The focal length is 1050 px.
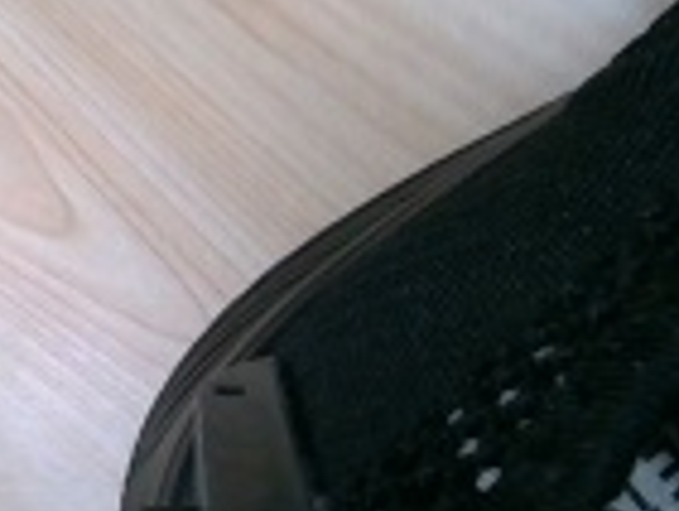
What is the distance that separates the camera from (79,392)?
0.221 meters

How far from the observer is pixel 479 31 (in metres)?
0.220

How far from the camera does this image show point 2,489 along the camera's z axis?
0.725ft

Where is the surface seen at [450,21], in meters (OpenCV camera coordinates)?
(0.021, -0.046, 0.220)

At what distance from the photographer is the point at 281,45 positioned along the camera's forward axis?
0.723ft

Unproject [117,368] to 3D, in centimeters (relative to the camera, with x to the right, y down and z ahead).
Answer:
(-4.8, 2.4, 22.1)

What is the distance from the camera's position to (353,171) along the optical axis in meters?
0.220

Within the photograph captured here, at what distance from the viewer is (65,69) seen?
22.1 cm

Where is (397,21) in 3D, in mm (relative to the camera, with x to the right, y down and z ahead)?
(11, -46, 220)

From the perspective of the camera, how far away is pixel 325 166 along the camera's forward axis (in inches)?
8.67

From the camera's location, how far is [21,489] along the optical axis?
0.221 meters

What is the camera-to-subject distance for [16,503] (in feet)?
0.725

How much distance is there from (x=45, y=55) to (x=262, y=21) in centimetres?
4.6
